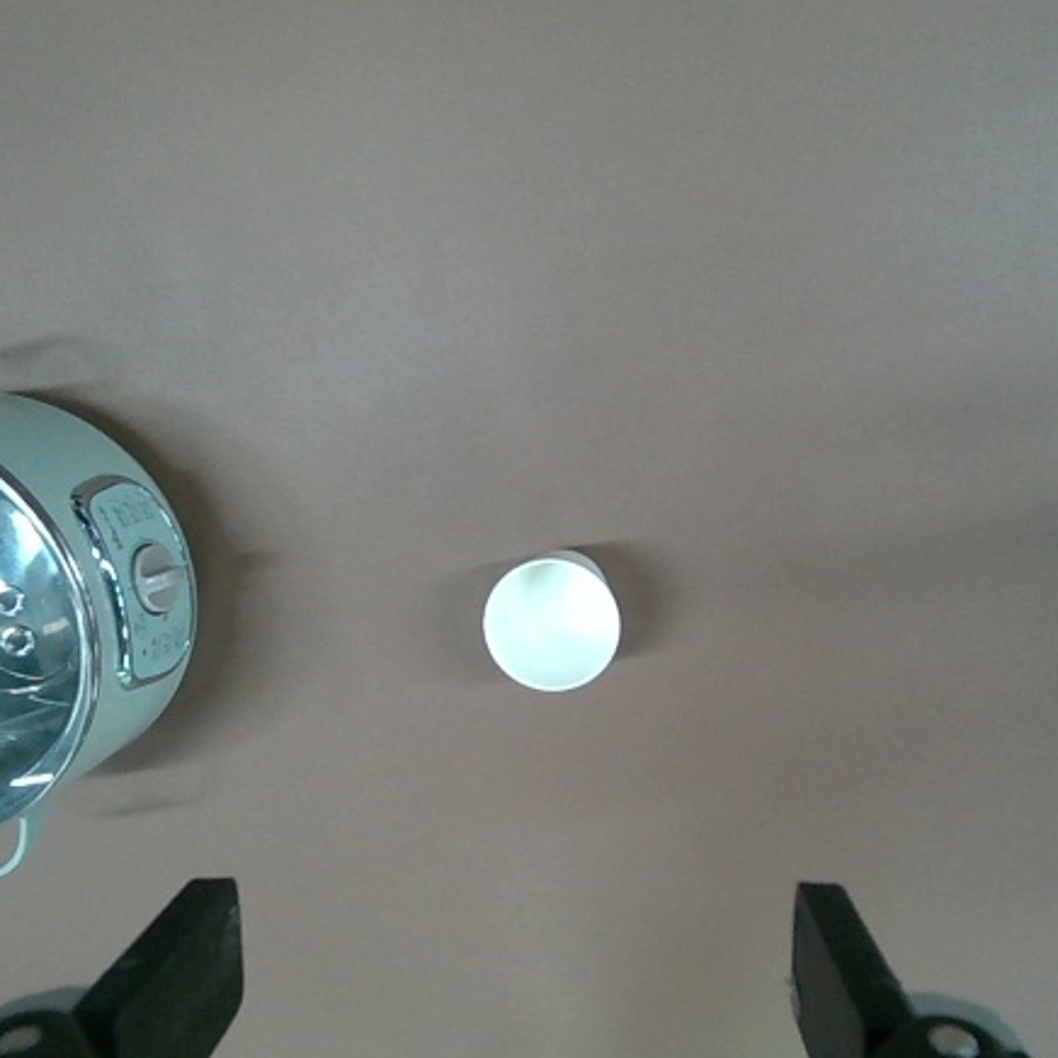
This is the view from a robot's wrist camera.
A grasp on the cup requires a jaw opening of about 78 mm.
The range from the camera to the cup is 557 mm.
